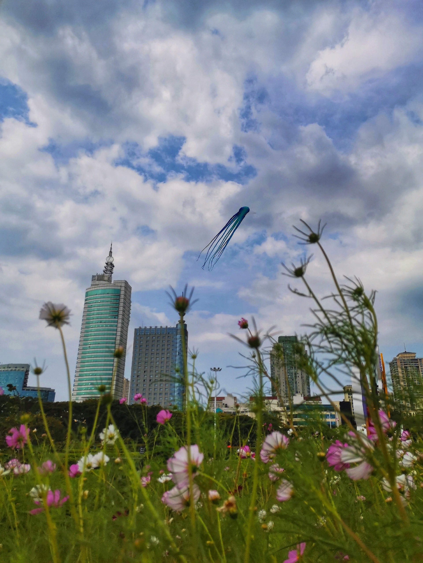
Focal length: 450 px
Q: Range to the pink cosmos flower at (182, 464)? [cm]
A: roughly 68.9 cm
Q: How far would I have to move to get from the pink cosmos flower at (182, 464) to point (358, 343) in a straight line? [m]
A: roughly 0.326 m
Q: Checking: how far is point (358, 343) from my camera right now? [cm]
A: roughly 68.8 cm
